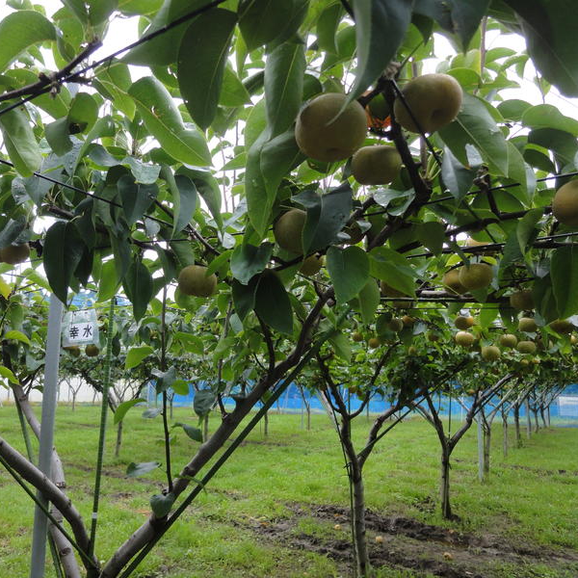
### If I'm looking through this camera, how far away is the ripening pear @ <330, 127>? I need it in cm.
About 82.5 cm.

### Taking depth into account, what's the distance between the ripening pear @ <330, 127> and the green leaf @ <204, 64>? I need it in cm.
roughly 17.1 cm

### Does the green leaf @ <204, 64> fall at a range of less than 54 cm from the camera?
No

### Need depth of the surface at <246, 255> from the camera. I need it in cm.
Approximately 114.3 cm.

